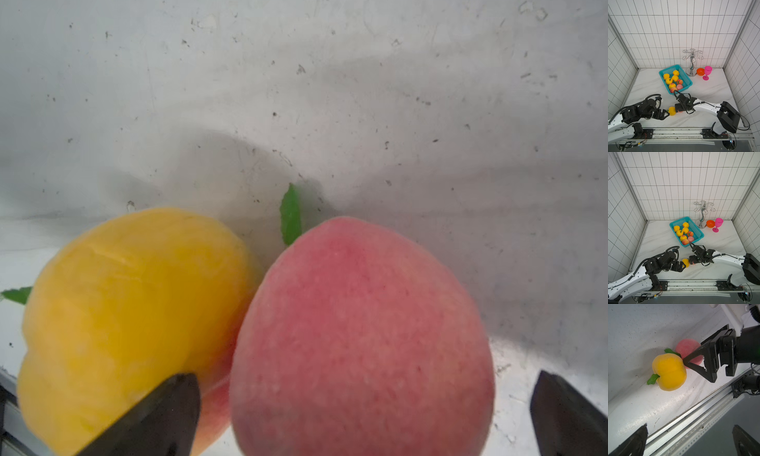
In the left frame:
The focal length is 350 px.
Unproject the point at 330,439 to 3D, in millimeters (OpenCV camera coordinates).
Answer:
(6, 42, 79)

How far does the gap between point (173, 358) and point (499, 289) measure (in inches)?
4.19

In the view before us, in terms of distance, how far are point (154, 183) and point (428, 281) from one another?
14.6cm

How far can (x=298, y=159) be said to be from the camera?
0.477 feet

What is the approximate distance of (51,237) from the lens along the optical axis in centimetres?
22.7

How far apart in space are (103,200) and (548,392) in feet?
0.690

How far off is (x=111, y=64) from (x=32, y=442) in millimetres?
237

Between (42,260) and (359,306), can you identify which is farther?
(42,260)

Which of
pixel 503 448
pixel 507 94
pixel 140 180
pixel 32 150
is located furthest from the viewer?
pixel 32 150

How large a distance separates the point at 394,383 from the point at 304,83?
0.107m

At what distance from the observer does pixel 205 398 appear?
11.2cm

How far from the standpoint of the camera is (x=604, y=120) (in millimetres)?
93

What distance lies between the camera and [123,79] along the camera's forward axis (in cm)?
18.2

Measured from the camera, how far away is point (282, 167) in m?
0.149

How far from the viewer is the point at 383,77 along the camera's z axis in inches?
4.83

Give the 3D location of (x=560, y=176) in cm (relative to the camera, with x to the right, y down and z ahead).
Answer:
(8.5, -1.5, 10.2)

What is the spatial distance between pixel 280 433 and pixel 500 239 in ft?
0.292

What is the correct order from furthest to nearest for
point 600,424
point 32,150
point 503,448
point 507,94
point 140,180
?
1. point 32,150
2. point 140,180
3. point 503,448
4. point 507,94
5. point 600,424

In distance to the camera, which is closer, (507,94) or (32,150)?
(507,94)

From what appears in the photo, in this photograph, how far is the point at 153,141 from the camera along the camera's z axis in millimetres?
180

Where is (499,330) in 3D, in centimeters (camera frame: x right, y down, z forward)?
(7.2, 3.6, 12.1)

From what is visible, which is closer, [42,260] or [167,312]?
[167,312]

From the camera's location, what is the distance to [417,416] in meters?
0.075
